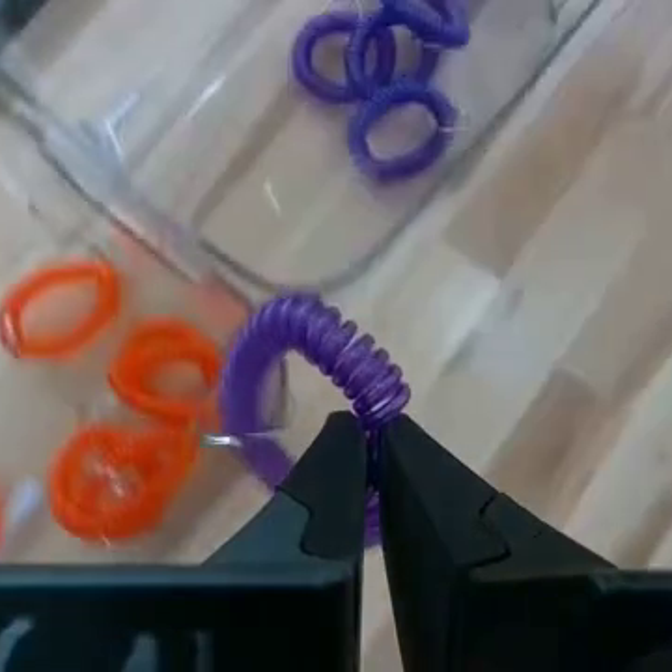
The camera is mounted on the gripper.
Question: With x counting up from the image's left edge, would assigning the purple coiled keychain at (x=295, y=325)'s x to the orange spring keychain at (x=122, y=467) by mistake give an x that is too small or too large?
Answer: too large

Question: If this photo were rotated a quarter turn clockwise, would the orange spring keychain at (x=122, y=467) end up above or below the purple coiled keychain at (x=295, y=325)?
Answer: above

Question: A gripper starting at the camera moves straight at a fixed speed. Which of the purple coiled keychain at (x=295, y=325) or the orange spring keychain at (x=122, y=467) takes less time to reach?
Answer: the purple coiled keychain

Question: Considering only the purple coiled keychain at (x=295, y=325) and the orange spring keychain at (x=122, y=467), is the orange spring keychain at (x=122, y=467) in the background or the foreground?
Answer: the background

